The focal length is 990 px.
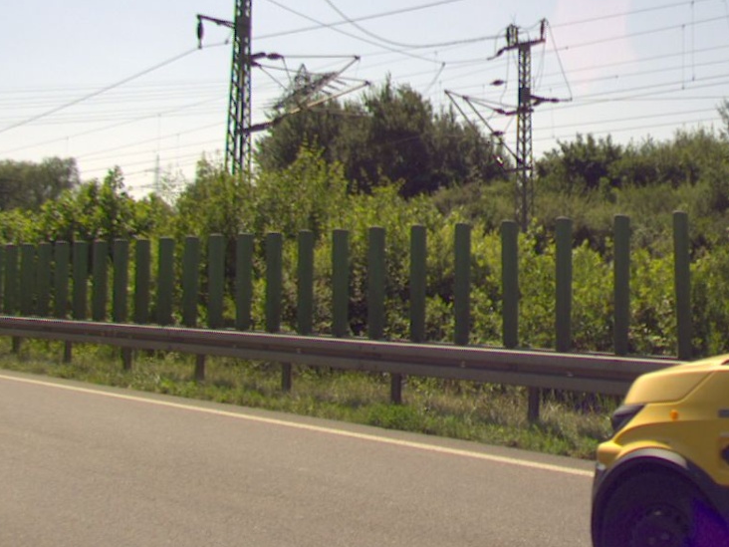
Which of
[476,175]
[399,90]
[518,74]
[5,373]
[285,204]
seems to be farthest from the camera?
[399,90]

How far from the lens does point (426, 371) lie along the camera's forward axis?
981cm

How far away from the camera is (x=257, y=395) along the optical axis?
39.1 feet

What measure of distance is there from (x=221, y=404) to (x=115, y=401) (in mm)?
1262

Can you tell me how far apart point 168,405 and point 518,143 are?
2903cm

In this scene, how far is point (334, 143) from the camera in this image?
6944cm

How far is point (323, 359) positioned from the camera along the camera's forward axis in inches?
437

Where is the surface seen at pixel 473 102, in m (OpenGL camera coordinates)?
(4.07, 6.14, -36.26)

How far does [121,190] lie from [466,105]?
1503 centimetres

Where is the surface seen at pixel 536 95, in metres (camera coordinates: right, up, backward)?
(6.83, 6.89, -38.74)

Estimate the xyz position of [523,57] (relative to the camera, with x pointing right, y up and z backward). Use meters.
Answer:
(6.33, 8.36, -38.79)

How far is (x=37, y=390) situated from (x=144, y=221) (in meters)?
11.2

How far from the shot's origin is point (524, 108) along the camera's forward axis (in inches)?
1526

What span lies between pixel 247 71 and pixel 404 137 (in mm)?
30756

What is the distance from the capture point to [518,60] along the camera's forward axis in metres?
38.9

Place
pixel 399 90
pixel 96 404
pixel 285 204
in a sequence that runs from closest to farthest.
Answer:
pixel 96 404
pixel 285 204
pixel 399 90

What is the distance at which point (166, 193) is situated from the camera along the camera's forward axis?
22995 mm

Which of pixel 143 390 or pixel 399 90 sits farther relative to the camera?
pixel 399 90

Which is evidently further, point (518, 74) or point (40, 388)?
point (518, 74)

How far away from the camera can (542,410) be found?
39.2ft

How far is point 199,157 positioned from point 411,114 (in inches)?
1640

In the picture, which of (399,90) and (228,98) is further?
(399,90)

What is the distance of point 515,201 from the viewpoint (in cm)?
4734
